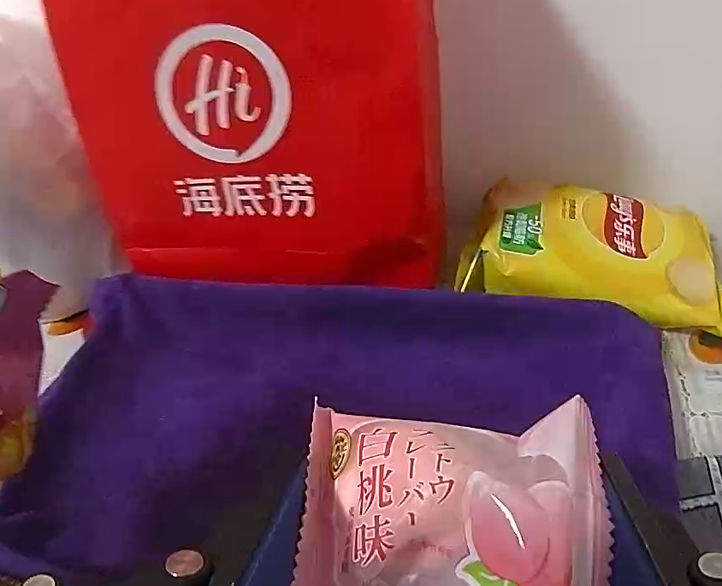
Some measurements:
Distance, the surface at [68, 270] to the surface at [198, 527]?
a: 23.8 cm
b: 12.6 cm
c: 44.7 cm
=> a
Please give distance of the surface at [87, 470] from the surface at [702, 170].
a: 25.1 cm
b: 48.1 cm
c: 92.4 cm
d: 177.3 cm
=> b
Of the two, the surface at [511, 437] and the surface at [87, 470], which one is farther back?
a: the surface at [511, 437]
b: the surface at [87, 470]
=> b
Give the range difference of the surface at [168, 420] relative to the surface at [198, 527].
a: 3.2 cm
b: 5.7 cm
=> b
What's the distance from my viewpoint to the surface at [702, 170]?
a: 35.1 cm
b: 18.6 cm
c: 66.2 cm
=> a
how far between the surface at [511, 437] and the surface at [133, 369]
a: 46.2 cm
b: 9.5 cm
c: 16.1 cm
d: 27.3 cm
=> d
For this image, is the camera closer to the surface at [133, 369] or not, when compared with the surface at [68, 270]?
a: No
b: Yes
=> b
